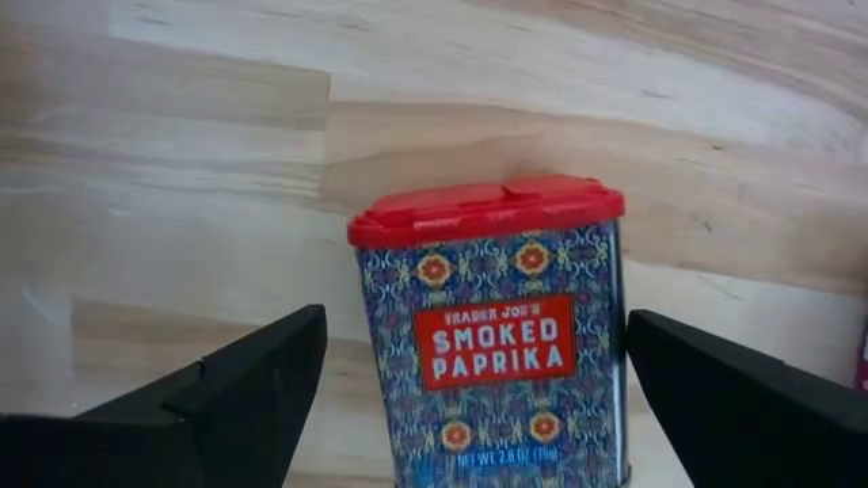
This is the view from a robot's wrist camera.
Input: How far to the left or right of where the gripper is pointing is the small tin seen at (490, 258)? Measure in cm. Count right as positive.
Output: 0.2
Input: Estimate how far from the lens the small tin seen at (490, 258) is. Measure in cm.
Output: 10.1
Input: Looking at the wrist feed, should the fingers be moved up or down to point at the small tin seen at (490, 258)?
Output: up
